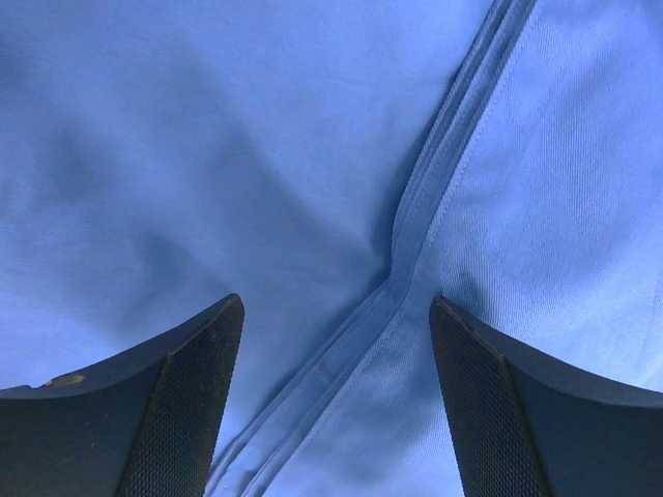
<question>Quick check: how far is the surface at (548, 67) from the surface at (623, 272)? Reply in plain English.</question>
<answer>Straight line: 3.5 inches.</answer>
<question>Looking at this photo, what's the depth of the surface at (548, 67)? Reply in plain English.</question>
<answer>5.4 inches, roughly.</answer>
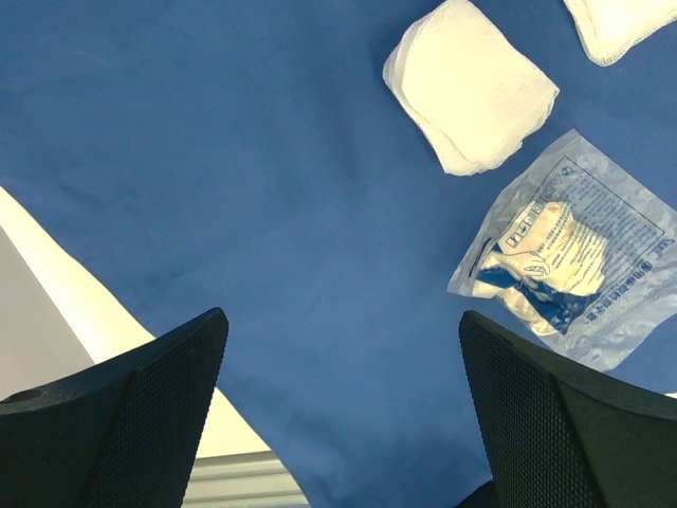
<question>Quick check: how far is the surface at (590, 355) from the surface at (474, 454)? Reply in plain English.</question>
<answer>Straight line: 4.8 inches.</answer>
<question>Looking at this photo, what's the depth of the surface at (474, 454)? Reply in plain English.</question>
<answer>12.5 inches, roughly.</answer>
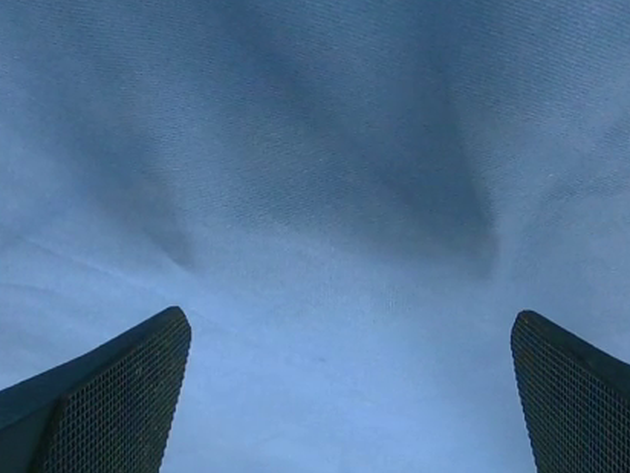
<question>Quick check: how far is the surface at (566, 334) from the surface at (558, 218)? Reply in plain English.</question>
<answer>Straight line: 1.2 inches.</answer>
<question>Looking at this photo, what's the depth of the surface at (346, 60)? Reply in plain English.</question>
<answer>4.3 inches, roughly.</answer>
